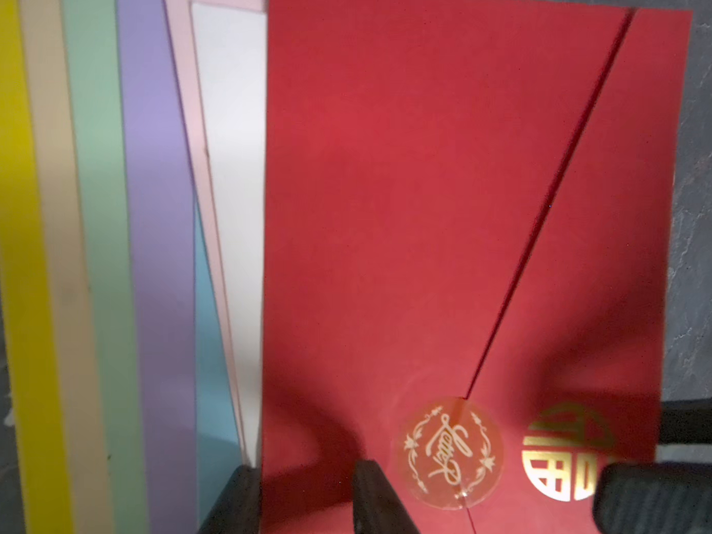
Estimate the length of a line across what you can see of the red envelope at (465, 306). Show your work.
Physical size ≈ 11.1 cm
Opposite edges: (264, 303), (664, 309)
Apparent size = √((664 − 264)² + (309 − 303)²) = 400 px
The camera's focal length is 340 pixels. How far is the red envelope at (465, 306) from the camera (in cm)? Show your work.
Depth = focal length × physical size ÷ apparent size = 340 × 11.1 ÷ 400 = 9.4 cm
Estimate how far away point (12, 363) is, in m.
0.074
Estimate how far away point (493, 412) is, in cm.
9.6
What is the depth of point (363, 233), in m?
0.093
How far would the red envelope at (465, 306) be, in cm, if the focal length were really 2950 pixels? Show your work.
Depth = focal length × physical size ÷ apparent size = 2950 × 11.1 ÷ 400 = 81.9 cm
